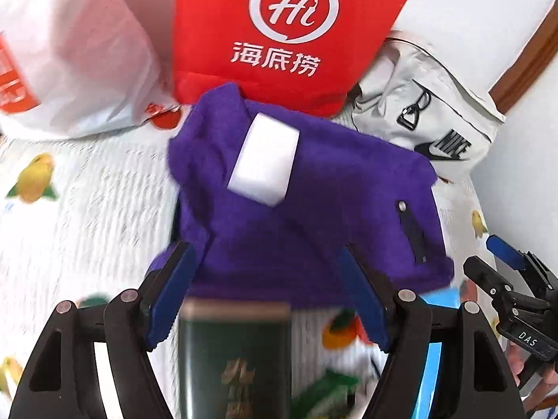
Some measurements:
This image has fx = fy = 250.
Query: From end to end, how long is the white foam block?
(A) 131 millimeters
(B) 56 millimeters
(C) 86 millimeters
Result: (C) 86 millimeters
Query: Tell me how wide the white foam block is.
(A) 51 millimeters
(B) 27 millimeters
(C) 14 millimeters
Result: (A) 51 millimeters
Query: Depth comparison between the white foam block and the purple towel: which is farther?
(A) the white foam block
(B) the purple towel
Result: (B) the purple towel
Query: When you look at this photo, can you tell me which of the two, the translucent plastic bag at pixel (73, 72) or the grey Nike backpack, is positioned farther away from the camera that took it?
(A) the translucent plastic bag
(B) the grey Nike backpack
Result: (B) the grey Nike backpack
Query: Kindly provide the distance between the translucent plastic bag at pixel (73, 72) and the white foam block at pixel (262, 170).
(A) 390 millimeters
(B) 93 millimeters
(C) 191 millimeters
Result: (C) 191 millimeters
